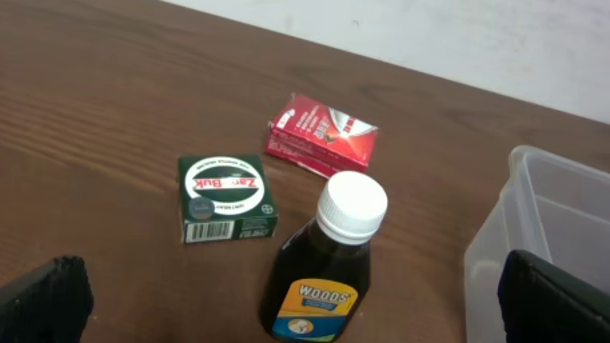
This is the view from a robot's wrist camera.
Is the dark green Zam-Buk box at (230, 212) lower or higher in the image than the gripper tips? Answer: Higher
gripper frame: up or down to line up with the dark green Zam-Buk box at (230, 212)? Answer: Down
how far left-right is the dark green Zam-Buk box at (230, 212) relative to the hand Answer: Left 0.036 meters
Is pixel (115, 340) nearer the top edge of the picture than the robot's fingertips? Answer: No
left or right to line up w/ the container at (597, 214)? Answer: Right
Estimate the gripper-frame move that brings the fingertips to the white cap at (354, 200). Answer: Right 0.032 meters, down 0.045 meters, forward 0.089 meters
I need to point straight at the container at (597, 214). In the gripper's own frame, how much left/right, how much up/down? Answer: Right 0.218 meters, down 0.117 meters
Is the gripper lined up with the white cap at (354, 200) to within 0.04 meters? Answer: No
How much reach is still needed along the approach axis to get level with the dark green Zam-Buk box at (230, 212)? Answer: 0.160 meters
